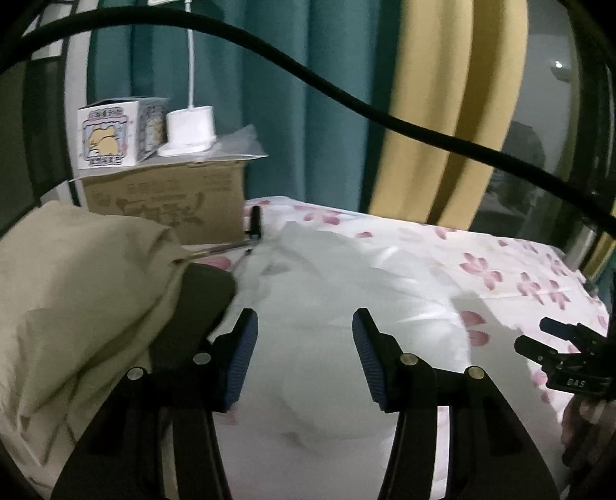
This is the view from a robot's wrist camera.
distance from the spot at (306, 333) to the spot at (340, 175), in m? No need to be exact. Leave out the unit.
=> 0.32
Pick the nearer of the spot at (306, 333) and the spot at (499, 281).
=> spot at (306, 333)
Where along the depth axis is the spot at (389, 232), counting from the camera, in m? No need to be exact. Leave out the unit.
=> 0.42
